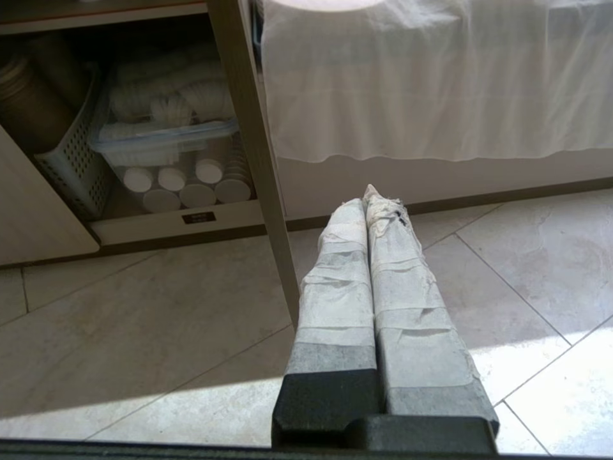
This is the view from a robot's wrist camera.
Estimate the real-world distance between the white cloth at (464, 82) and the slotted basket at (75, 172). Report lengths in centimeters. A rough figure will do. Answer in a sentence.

Between the white cloth at (464, 82) and the slotted basket at (75, 172), the distance is 80 cm.

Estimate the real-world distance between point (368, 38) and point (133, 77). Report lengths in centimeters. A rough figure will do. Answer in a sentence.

Between point (368, 38) and point (133, 77), the distance is 57 cm.

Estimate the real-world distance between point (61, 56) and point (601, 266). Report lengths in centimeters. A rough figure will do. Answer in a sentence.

Between point (61, 56) and point (601, 266), the distance is 127 cm.

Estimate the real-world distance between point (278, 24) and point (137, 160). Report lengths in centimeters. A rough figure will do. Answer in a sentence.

Between point (278, 24) and point (137, 160), the distance is 40 cm.

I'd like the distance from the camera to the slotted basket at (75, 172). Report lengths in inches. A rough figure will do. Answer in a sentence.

Seen from the camera, the slotted basket at (75, 172) lies at a depth of 35 in.

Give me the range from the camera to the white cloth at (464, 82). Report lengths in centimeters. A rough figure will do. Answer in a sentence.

Relative to the camera, the white cloth at (464, 82) sits at a depth of 71 cm.

